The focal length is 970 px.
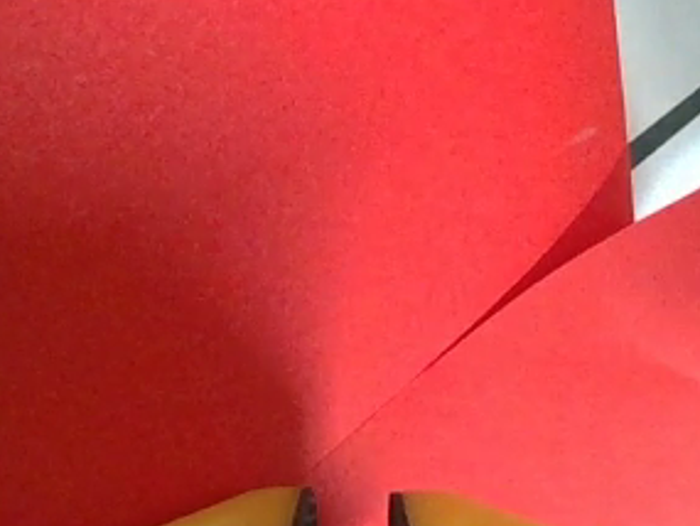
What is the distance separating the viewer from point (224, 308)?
0.09 metres

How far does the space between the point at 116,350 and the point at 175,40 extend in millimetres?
25

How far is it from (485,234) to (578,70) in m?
0.02

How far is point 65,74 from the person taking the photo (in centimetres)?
7.1

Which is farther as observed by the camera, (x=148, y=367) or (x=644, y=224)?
(x=644, y=224)

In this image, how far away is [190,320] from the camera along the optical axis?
0.271 feet

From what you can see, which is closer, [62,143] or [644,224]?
[62,143]

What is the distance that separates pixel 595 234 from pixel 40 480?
2.92 inches

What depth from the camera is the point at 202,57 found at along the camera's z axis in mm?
79

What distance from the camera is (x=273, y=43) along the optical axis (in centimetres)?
8.3

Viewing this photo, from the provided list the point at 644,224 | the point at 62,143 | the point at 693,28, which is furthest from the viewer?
the point at 693,28

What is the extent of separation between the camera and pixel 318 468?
9.7 centimetres

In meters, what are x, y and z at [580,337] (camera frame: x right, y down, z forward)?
(0.027, 0.009, 0.116)

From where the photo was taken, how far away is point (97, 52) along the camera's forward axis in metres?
0.07

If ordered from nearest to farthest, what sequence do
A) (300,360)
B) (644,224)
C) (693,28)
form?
(300,360), (644,224), (693,28)

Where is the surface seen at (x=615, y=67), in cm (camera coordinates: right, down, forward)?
(3.3, -2.4, 12.0)

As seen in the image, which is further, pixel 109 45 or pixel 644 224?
pixel 644 224

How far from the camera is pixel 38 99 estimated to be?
0.07m

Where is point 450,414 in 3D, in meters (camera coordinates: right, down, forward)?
(0.011, 0.016, 0.107)

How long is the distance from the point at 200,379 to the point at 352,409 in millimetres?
20

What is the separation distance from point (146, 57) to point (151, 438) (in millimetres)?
31

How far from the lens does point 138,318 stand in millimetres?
79
